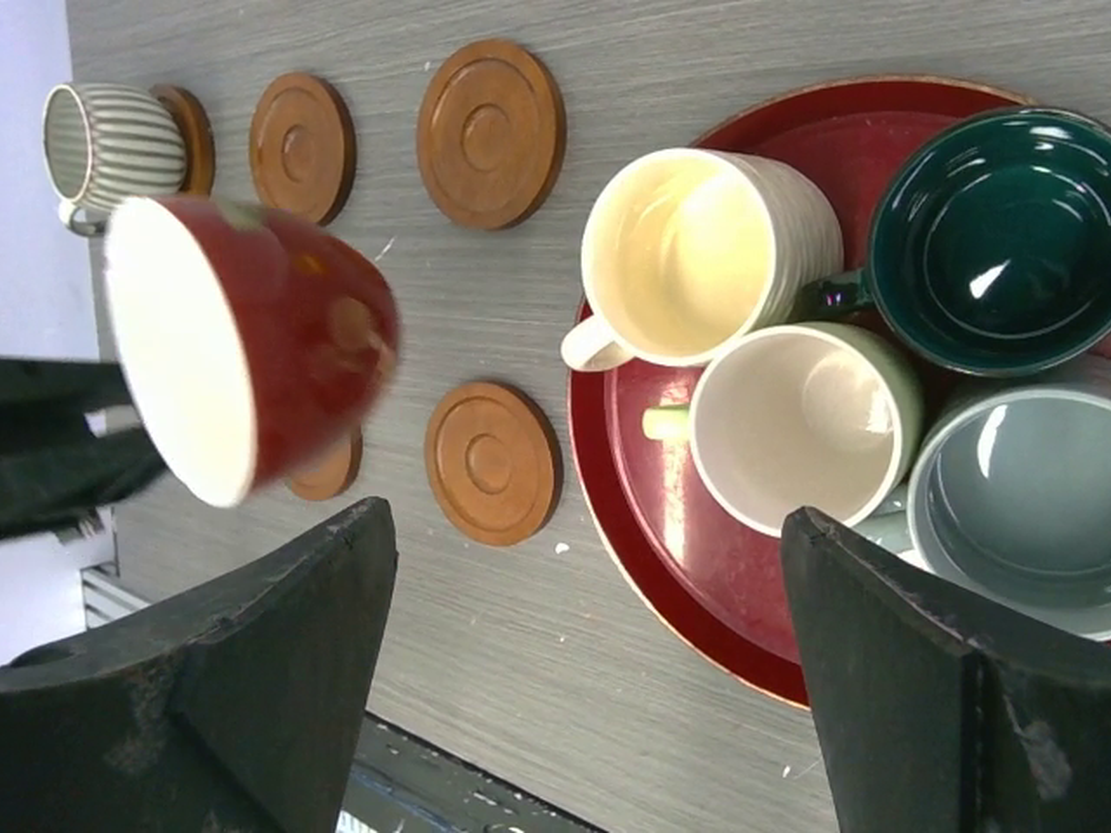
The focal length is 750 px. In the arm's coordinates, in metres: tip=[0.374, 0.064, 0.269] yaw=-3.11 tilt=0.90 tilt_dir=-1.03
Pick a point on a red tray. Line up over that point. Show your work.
Red tray: at (842, 129)
Where the gripper would land: (863, 408)
Gap right in the image ≈ -0.015 m
Gap up in the image ≈ 0.131 m
Image right, in the arm's axes = (cos(yaw), sin(yaw)) = (cos(-3.11), sin(-3.11)) = (-1.000, -0.032)
Image up, in the arm's axes = (-sin(yaw), cos(yaw)) = (0.032, -1.000)
Move = gap right × image right + gap up × image up = -0.015 × (-1.000, -0.032) + 0.131 × (0.032, -1.000) = (0.019, -0.131) m
Target = tip + move = (0.374, 0.064) + (0.019, -0.131) = (0.393, -0.067) m
Length of the move = √(0.019² + (-0.131)²) = 0.132 m
Lined up to begin with (within 0.02 m)? 0.132 ≥ 0.02, so no
